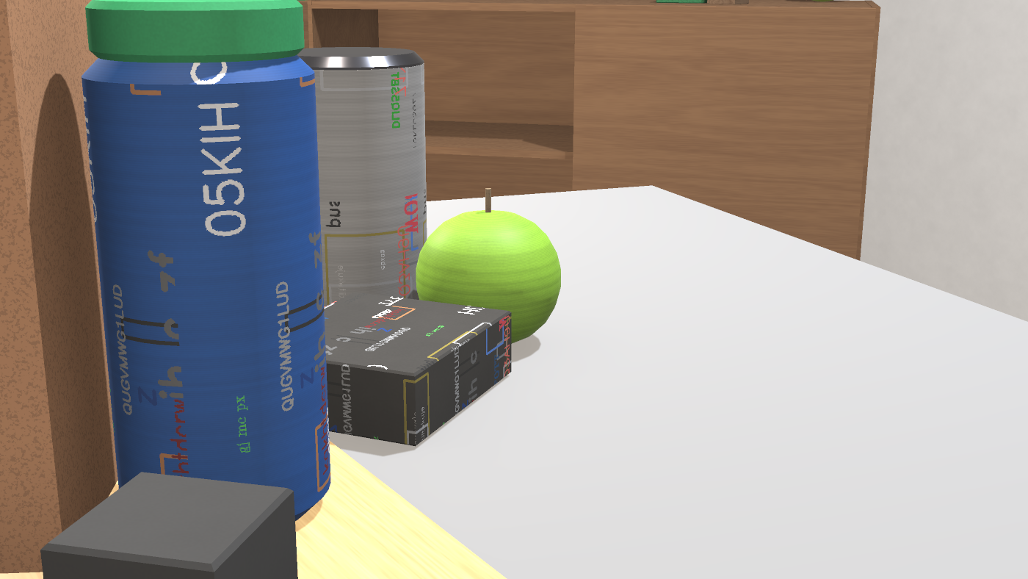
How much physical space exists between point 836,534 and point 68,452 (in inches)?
8.60

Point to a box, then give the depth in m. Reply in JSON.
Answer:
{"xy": [409, 363], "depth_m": 0.413}

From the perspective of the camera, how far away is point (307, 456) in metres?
0.346

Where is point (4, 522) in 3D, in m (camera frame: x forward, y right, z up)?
(0.321, -0.136, -0.062)

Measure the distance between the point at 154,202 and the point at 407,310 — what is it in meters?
0.175

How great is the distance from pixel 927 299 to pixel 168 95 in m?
0.414

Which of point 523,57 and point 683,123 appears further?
point 523,57

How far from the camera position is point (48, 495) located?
32.0 centimetres

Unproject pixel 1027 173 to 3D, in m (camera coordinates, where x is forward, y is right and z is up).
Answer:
(2.959, 1.261, 0.284)

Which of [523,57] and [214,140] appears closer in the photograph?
[214,140]

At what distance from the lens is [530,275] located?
49.3cm

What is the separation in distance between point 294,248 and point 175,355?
0.043 meters

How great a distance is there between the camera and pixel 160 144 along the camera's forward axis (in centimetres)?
30.6

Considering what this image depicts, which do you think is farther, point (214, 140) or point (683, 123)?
point (683, 123)

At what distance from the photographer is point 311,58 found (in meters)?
0.496

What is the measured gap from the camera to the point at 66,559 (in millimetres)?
254

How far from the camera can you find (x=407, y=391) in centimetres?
40.5

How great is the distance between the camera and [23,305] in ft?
1.004
